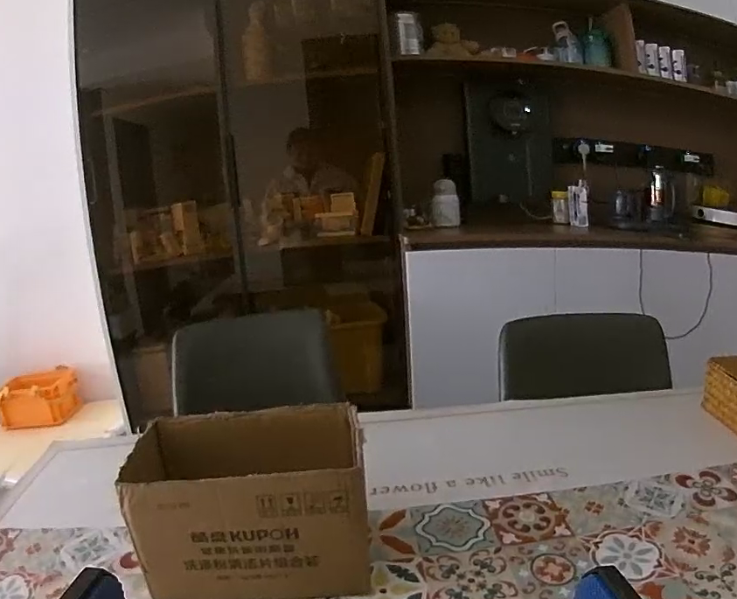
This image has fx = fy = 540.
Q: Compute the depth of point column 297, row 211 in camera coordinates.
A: About 1.45 m.
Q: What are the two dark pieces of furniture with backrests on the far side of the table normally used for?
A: Sitting on.
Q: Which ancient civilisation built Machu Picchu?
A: Machu Picchu was built by the Inca civilisation.
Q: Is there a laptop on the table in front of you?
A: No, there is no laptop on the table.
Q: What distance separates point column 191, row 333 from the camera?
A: About 1.20 m.
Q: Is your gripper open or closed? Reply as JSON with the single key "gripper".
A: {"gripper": "open"}
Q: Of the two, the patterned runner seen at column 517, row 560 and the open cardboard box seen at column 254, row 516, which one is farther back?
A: The patterned runner.
